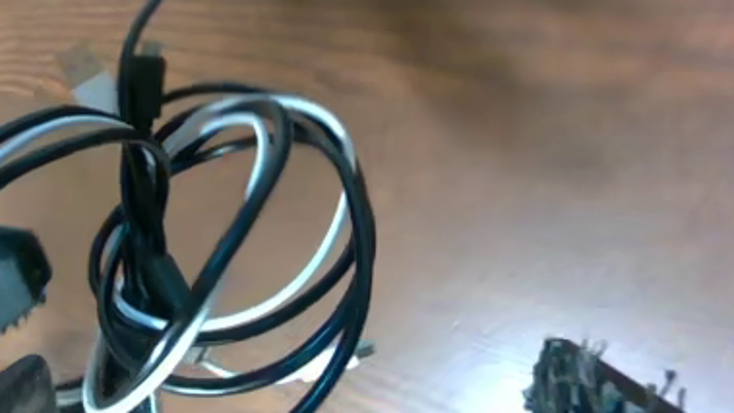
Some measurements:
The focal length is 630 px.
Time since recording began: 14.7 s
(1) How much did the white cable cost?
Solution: The photo can't tell us what it cost.
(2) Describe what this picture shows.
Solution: A tangle of black and white cables lies on a brown wood-grained surface, with dark, rough-edged objects partly visible at the left and bottom right edges.
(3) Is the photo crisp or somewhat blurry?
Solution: The photo is somewhat blurry.
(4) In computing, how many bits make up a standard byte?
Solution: A standard byte is made up of eight bits.
(5) camera to the worktop located at 672,134 distance pls
Answer in m.
Solution: approximately 0.265m
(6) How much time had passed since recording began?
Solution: 14.7 seconds had passed since recording began.
